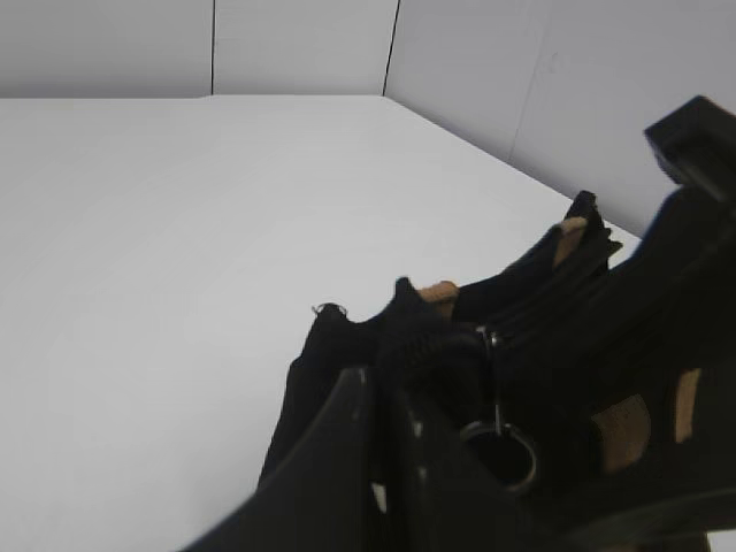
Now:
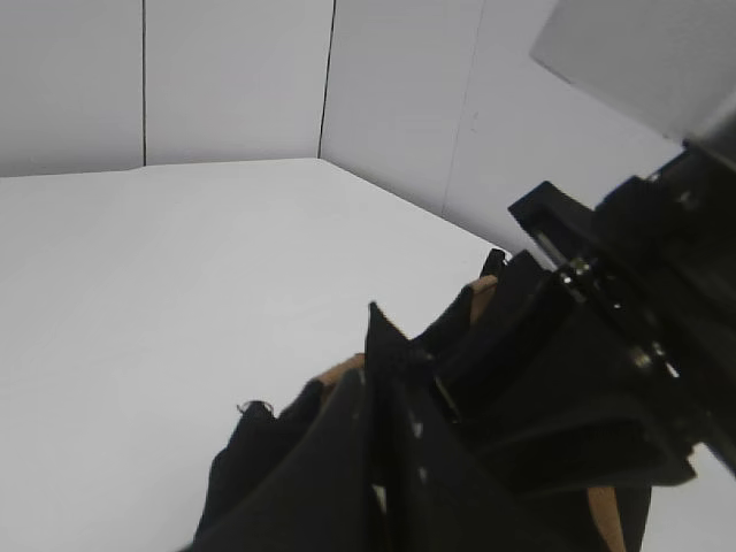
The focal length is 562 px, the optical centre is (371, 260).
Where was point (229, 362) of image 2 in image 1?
[296, 290]
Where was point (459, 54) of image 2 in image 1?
out of view
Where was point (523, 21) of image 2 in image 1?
out of view
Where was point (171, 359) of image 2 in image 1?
[241, 282]
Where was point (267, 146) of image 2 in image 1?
[332, 81]
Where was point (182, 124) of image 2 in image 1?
[250, 54]
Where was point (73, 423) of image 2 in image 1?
[150, 333]
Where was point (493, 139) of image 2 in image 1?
[573, 82]
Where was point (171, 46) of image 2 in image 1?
out of view
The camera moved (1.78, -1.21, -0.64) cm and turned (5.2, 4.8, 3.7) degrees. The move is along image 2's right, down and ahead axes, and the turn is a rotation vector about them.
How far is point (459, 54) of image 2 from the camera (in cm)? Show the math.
Same point in image 1: out of view, so can't triangulate
Estimated depth ≈ 89.6 cm
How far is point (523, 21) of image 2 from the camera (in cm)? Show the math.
Same point in image 1: out of view, so can't triangulate
Estimated depth ≈ 81.5 cm
